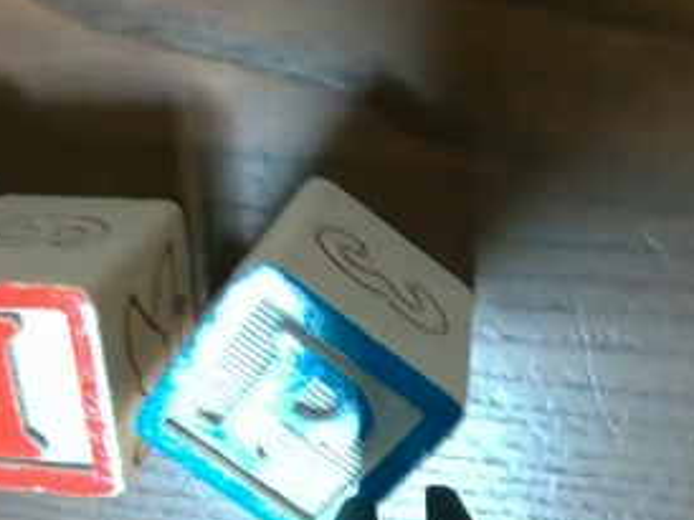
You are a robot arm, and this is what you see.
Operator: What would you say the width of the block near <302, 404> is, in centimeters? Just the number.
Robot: 3.0
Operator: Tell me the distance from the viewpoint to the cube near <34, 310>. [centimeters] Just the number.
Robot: 9.4
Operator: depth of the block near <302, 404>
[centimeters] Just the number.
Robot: 9.4
